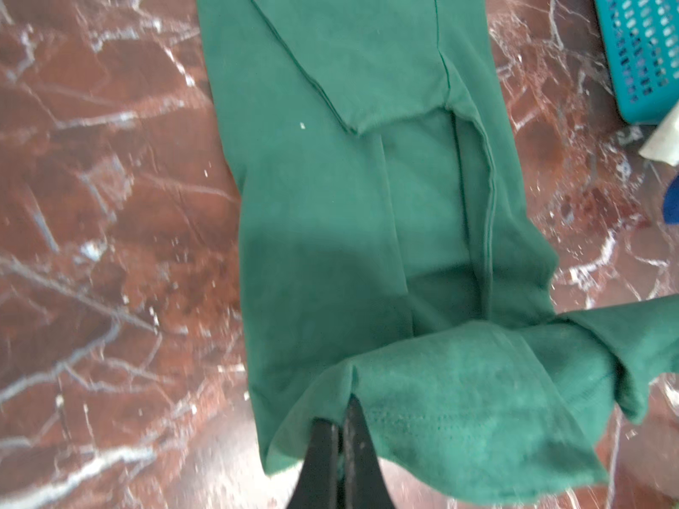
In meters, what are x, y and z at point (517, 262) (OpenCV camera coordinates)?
(0.152, 0.006, 0.244)

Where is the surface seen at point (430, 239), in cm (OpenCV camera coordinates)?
(7.3, -1.1, 22.9)

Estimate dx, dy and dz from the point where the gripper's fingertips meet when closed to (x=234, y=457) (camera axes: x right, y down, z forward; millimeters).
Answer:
(-66, 69, 87)

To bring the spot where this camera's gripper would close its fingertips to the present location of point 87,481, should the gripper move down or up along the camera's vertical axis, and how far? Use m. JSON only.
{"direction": "down", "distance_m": 0.066}

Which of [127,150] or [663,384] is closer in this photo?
[127,150]

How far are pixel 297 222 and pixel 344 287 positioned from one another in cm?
5.3

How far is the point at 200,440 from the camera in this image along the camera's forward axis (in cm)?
17.7

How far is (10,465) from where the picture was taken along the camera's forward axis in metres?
0.151

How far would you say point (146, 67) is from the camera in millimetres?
190

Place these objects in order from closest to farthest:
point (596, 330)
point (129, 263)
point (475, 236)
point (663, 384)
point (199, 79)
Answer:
point (596, 330) → point (129, 263) → point (199, 79) → point (475, 236) → point (663, 384)

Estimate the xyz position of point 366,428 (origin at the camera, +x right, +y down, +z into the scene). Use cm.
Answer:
(0.7, 4.5, 7.9)

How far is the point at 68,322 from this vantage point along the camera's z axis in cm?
16.4

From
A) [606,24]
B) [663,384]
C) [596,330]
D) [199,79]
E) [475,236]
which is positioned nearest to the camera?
[596,330]

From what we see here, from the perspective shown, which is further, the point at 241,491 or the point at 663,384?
the point at 663,384

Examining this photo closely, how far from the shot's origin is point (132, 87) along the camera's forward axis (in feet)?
0.613

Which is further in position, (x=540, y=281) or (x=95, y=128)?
(x=540, y=281)

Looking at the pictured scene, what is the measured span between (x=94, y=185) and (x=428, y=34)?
0.893 ft

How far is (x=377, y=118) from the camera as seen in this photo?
0.707 feet

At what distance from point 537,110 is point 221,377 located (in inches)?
14.74

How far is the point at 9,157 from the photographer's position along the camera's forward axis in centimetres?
16.4

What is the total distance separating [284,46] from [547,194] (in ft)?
0.913

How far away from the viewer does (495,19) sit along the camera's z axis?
0.968 feet

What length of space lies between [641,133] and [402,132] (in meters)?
0.348

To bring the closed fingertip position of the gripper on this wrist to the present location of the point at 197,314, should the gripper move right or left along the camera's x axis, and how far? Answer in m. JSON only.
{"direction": "left", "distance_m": 0.090}

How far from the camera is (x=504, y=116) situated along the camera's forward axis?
25.6 cm

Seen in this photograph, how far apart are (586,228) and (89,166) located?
0.435 meters

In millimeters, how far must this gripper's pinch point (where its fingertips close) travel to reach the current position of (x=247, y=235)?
129
